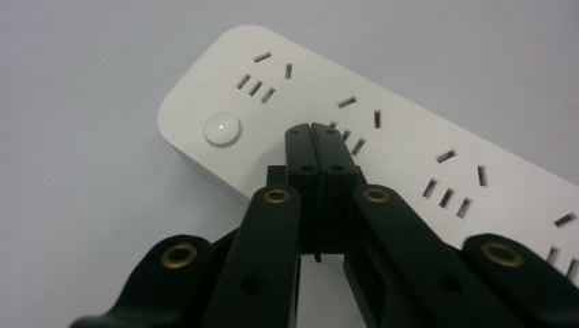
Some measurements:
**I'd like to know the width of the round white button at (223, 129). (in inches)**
around 0.6 inches

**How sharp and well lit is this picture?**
Evenly lit, slightly soft and grainy

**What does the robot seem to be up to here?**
Reaching toward a power strip

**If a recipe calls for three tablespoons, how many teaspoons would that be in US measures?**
Three tablespoons equal nine teaspoons.

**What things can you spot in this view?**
A white power strip with slotted sockets and a round button, a black gripper, and a plain pale surface.

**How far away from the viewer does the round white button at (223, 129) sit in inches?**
around 4.7 inches

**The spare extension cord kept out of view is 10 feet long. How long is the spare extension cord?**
10 feet

